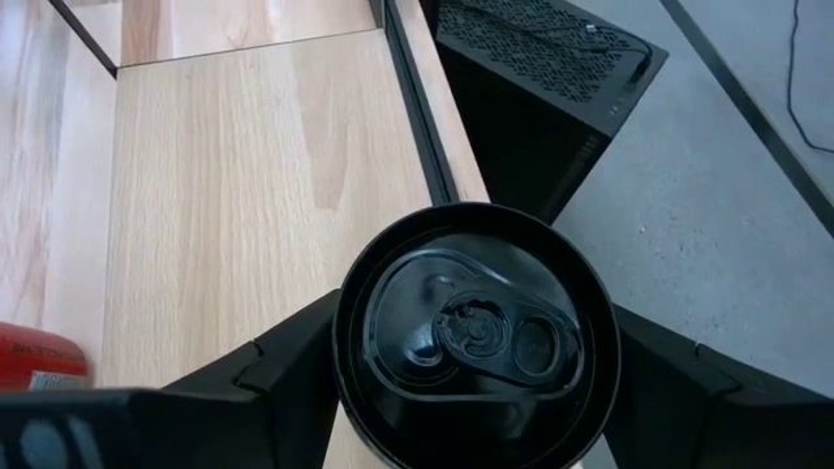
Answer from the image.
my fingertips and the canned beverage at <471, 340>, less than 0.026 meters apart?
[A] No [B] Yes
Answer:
A
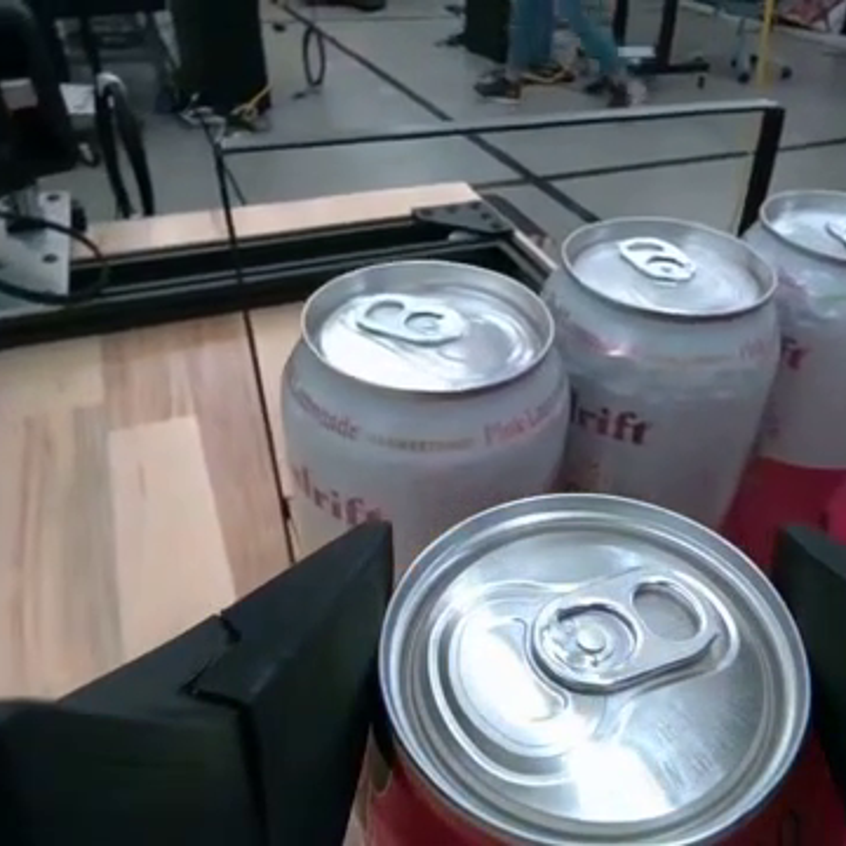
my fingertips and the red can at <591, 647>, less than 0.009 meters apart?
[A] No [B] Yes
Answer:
A
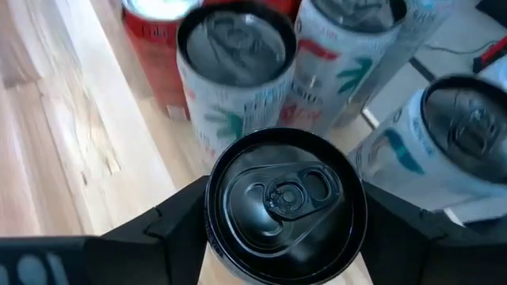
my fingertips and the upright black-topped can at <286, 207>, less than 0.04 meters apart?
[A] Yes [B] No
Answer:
A
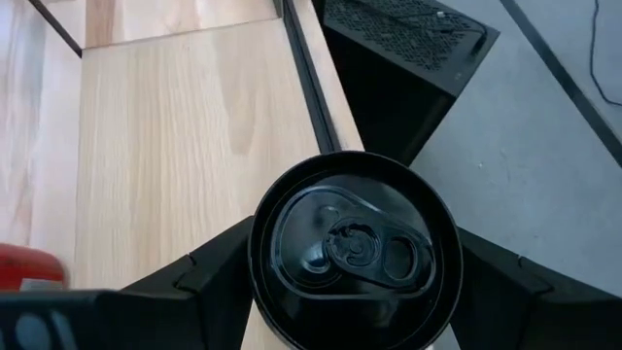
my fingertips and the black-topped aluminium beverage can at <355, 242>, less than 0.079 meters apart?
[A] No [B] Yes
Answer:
B
